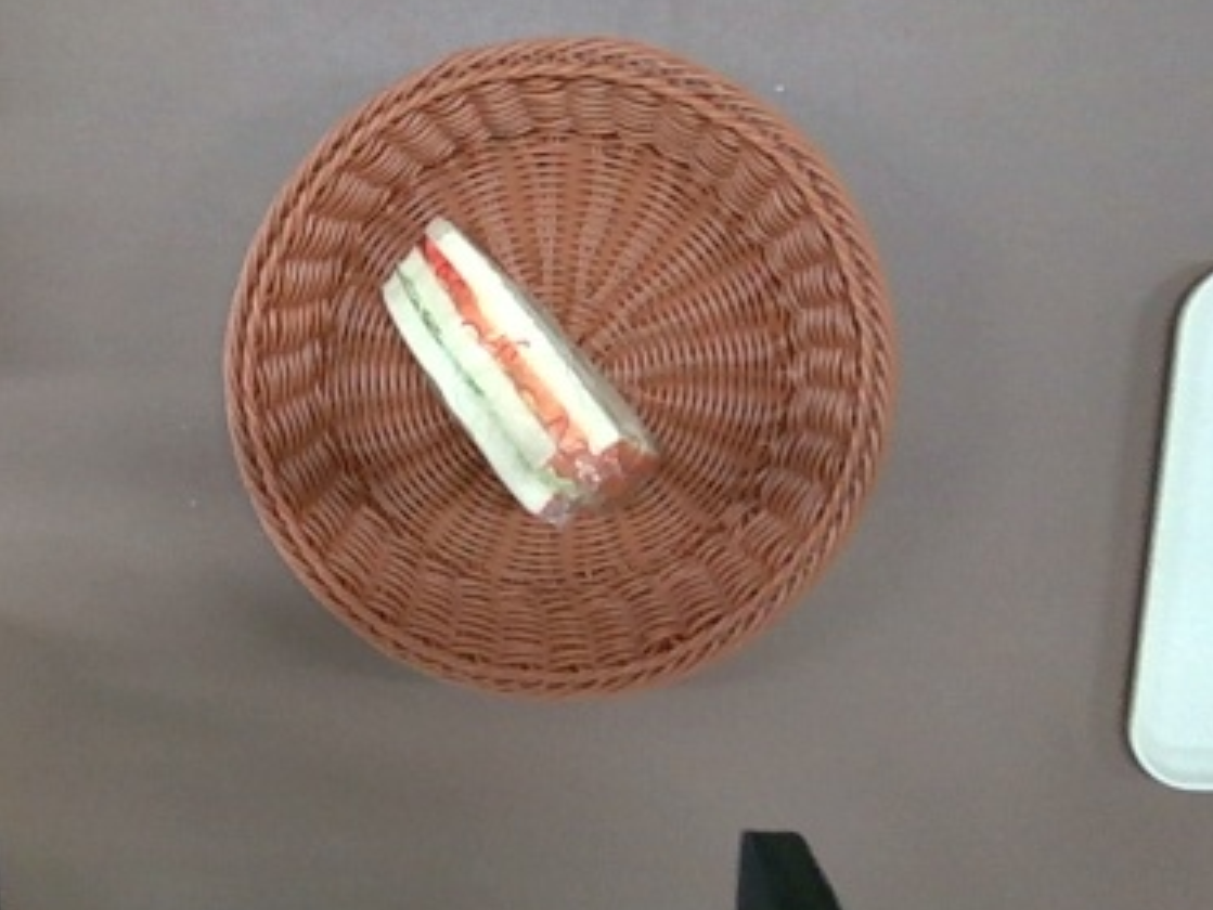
Give me the width of the basket at x=560, y=593, please. Report lengths in cm. Just the number.
Answer: 29.1
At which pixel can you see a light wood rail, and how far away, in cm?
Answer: No light wood rail visible.
